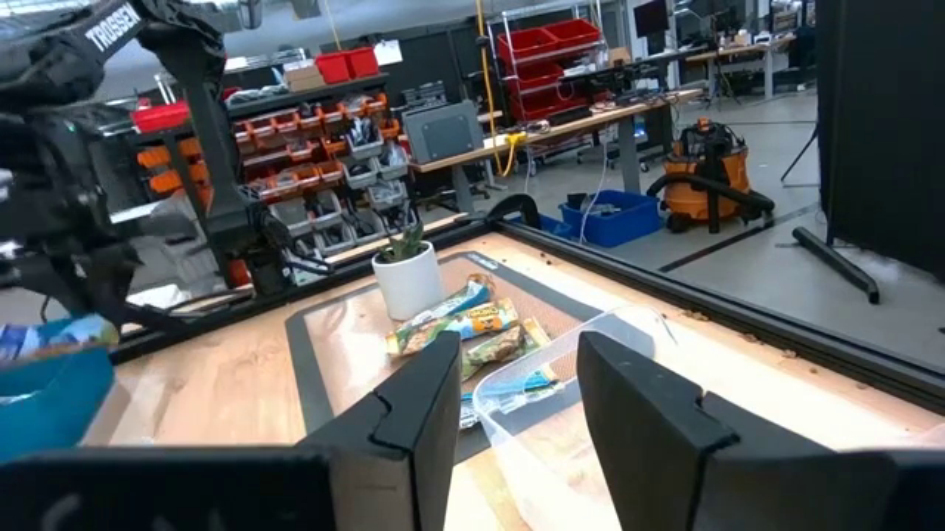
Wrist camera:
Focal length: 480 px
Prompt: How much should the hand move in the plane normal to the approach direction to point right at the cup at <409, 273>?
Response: 8.6 cm left and 14.0 cm down

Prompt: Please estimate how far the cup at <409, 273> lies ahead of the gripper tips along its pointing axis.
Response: approximately 41.2 cm

